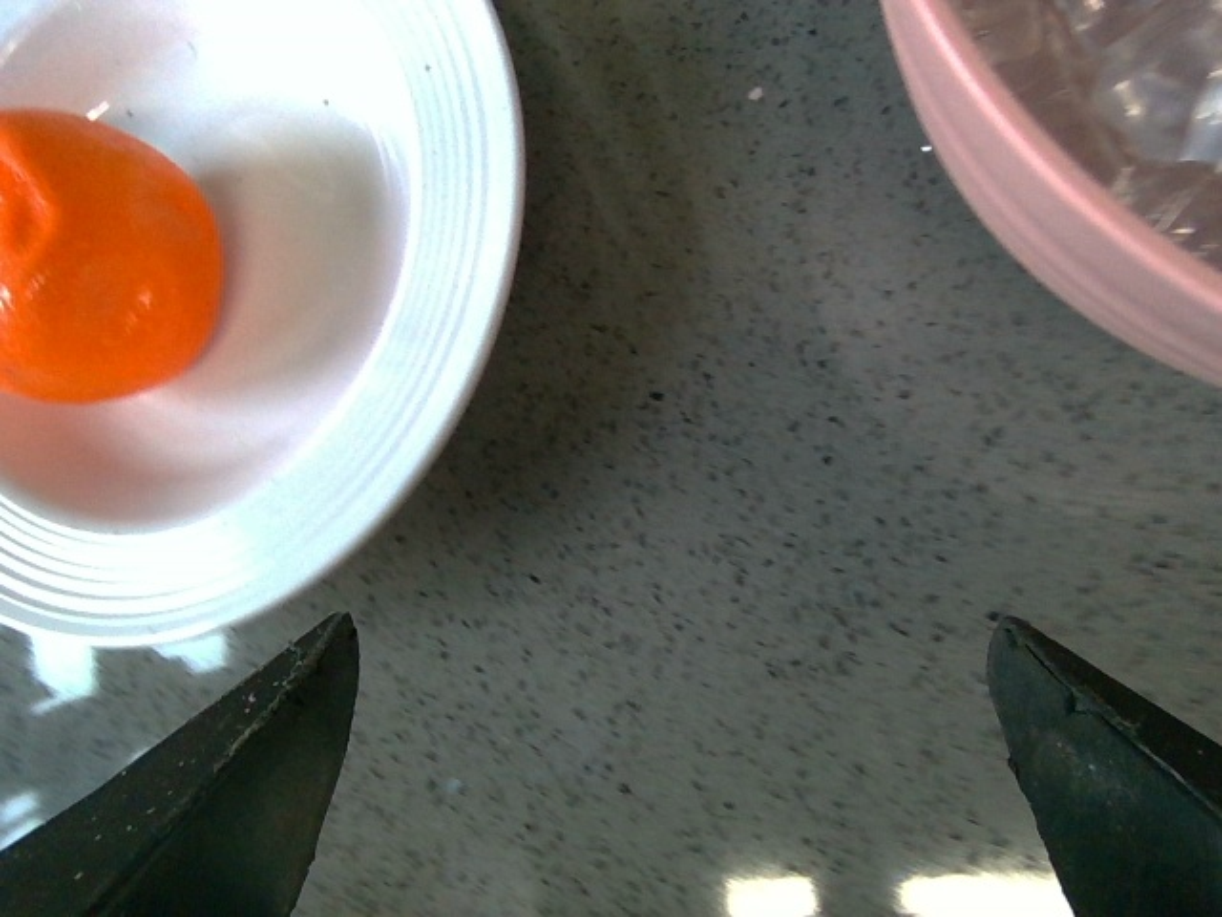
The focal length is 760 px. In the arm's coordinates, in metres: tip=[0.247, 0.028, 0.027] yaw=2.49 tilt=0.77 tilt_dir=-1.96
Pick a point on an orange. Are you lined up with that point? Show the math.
Orange: pixel (107, 230)
Going straight down, the gripper lands at: (730, 636)
Error right in the picture ≈ -0.140 m
Error up in the picture ≈ 0.091 m
Picture right, in the arm's axes = (cos(yaw), sin(yaw)) = (cos(2.49), sin(2.49)) = (-0.795, 0.606)
Picture up, in the arm's axes = (-sin(yaw), cos(yaw)) = (-0.606, -0.795)
Move = error right · picture right + error up · picture up = -0.140 · (-0.795, 0.606) + 0.091 · (-0.606, -0.795) = (0.056, -0.157) m
Goal = tip + move = (0.247, 0.028) + (0.056, -0.157) = (0.303, -0.129) m
Length of the move = √(0.056² + (-0.157)²) = 0.167 m
Lined up (within 0.02 m)? 0.167 ≥ 0.02, so no
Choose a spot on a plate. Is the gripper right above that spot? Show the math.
Plate: pixel (346, 132)
Going straight down, the gripper lands at: (730, 636)
Error right in the picture ≈ -0.102 m
Error up in the picture ≈ 0.136 m
Picture right, in the arm's axes = (cos(yaw), sin(yaw)) = (cos(2.49), sin(2.49)) = (-0.795, 0.606)
Picture up, in the arm's axes = (-sin(yaw), cos(yaw)) = (-0.606, -0.795)
Move = error right · picture right + error up · picture up = -0.102 · (-0.795, 0.606) + 0.136 · (-0.606, -0.795) = (-0.001, -0.170) m
Goal = tip + move = (0.247, 0.028) + (-0.001, -0.170) = (0.246, -0.142) m
Length of the move = √((-0.001)² + (-0.170)²) = 0.170 m
Lined up (within 0.02 m)? 0.170 ≥ 0.02, so no
